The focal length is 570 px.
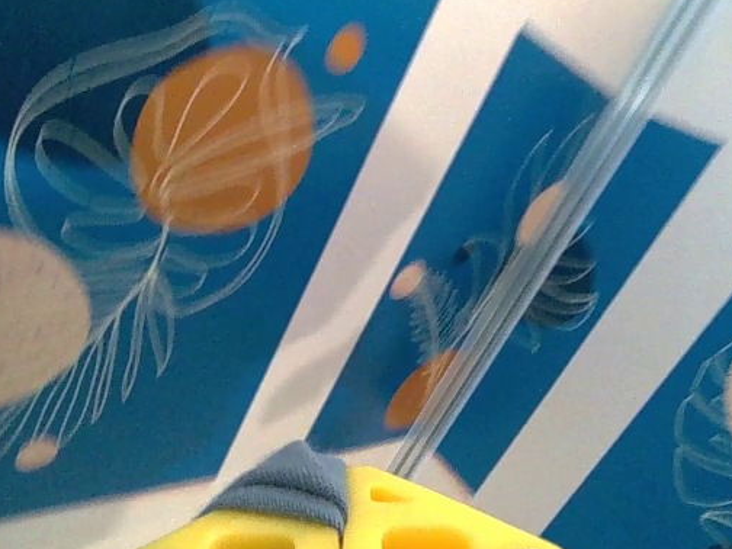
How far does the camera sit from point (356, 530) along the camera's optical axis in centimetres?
6.9

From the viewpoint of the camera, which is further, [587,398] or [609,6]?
[587,398]

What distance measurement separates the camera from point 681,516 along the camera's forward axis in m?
0.72

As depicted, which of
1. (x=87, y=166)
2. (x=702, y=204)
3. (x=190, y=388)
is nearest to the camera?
(x=87, y=166)

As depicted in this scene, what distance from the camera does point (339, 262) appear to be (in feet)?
2.02

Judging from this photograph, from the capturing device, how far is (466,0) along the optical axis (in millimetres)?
528

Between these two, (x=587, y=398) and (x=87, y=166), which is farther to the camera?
(x=587, y=398)

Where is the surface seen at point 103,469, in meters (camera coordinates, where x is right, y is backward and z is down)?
(-0.269, -0.565, 0.200)

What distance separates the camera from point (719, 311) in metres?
0.71

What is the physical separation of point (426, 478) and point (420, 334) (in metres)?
0.32

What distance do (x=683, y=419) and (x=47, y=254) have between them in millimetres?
738

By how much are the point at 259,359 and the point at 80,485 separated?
22.0 cm

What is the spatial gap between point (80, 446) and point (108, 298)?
17.2 cm

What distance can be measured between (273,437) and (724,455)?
0.55 m

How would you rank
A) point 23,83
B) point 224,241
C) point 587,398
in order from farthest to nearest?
point 587,398 > point 224,241 > point 23,83

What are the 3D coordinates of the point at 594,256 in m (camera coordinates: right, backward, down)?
(0.320, -0.819, -0.025)

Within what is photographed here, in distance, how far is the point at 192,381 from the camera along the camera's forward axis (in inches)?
22.70

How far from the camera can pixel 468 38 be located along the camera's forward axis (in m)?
0.56

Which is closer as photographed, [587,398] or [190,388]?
[190,388]

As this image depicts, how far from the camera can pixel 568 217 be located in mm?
838

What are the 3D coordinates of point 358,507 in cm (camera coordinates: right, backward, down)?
(-0.1, -7.5, 3.1)

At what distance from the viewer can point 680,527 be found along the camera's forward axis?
72.2cm
